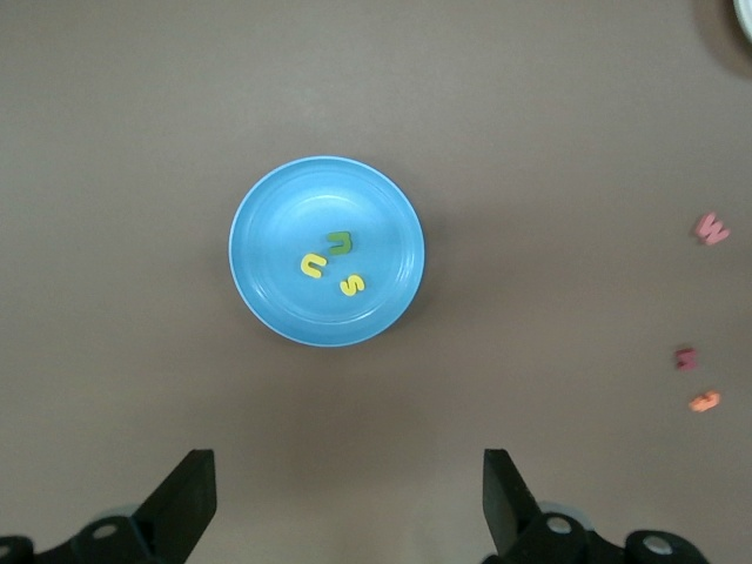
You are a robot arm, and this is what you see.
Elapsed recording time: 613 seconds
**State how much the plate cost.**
Can't tell from the photo.

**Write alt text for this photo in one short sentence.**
Small colourful letters lie on a round plate and on the plain surface to its right, with black gripper jaws below.

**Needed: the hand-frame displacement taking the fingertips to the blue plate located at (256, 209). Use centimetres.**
11.4 cm to the left, then 11.4 cm up, then 30.5 cm forward.

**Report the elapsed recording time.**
613 seconds

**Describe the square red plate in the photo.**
The plate is actually round and blue.

